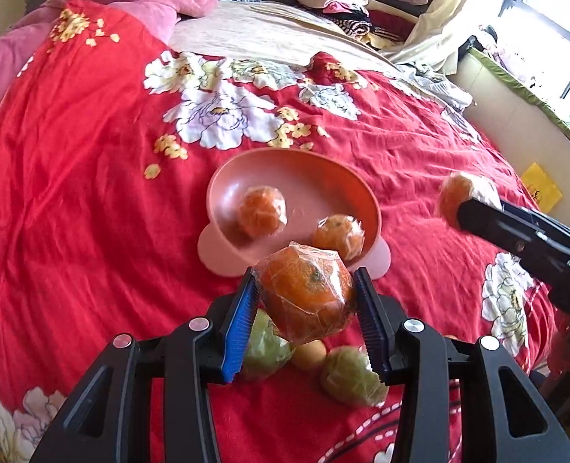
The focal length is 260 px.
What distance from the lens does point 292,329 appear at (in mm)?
99

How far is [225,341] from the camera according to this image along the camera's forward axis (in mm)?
75

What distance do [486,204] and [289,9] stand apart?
1628mm

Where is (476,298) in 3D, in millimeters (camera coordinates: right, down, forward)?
(192, 73, 212)

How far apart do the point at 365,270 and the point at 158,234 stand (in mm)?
158

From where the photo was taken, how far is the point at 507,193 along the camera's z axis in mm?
341

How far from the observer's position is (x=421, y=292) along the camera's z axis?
21.1 cm

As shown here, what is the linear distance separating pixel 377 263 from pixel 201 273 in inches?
5.59

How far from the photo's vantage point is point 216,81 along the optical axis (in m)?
0.353

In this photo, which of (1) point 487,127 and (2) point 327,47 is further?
(1) point 487,127

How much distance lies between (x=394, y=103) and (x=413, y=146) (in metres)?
0.172

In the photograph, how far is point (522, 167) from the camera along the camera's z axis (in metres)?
1.114

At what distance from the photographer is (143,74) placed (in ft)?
1.000

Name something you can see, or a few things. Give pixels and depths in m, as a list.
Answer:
- pink bowl (348, 183): 0.258 m

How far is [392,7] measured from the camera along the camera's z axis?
1156 millimetres

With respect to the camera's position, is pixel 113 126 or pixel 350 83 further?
pixel 350 83

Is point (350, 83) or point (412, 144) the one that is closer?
point (412, 144)

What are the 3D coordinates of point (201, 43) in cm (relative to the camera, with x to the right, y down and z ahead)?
(-21.5, -45.4, 50.5)
